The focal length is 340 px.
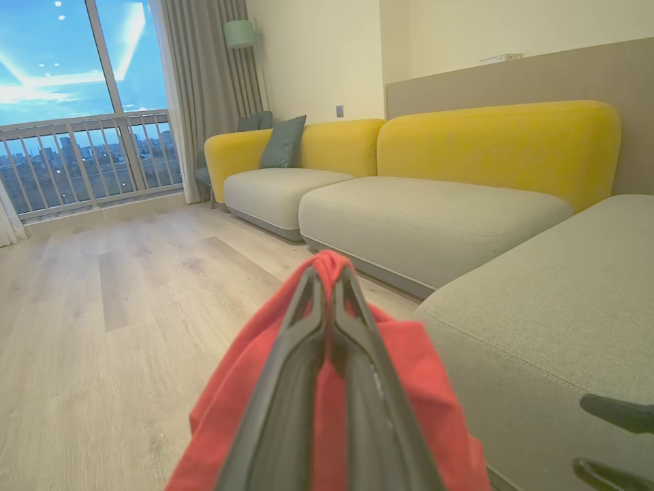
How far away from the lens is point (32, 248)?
2.62 meters

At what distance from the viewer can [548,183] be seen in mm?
1352

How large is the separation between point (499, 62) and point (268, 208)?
5.167 ft

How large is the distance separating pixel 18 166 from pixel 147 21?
6.674 feet

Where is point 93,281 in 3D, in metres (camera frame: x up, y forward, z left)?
(-0.200, 1.877, 1.304)

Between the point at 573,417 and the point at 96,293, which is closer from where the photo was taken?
the point at 573,417

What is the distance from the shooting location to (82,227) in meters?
3.09

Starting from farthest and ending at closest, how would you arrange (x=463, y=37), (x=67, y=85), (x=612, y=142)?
(x=67, y=85) > (x=463, y=37) > (x=612, y=142)

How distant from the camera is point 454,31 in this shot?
2.14 meters

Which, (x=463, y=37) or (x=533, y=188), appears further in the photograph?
(x=463, y=37)

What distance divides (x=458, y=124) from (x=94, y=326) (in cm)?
190.9

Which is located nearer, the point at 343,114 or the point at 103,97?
the point at 343,114

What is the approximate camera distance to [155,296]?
1.62 metres

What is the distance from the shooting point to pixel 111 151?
11.517 ft

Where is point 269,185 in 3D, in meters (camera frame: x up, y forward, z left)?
(0.392, 2.159, 0.375)

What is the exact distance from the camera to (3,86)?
2956mm

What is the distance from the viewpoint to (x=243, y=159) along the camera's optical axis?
9.649 ft

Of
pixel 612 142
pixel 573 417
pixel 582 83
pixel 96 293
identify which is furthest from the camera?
pixel 96 293

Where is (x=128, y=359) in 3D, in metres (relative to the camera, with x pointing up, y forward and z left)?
(-0.397, 1.173, 0.690)

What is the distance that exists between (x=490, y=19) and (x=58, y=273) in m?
3.08

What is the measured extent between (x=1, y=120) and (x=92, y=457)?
364.8cm

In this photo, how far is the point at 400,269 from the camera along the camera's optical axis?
50.74 inches

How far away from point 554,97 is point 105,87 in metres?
4.08
